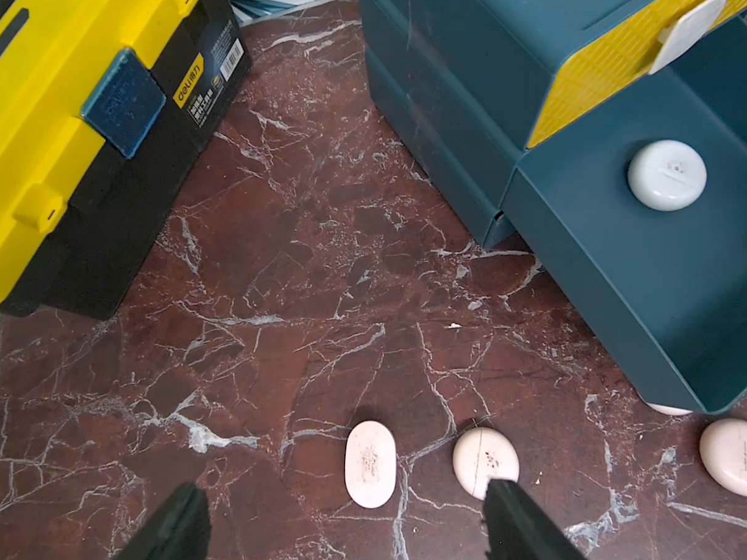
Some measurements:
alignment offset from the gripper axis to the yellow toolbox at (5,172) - Left: 23 centimetres, up: 1 centimetre
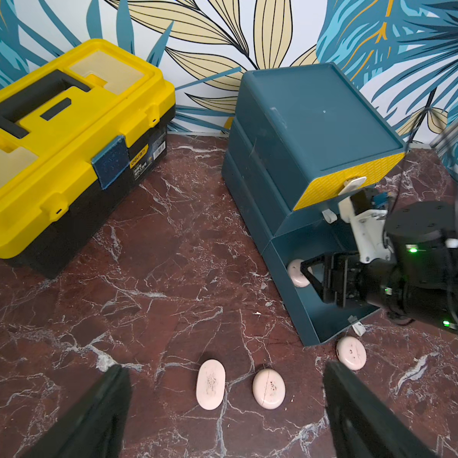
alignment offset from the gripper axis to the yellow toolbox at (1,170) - Left: 26 centimetres, up: 1 centimetre
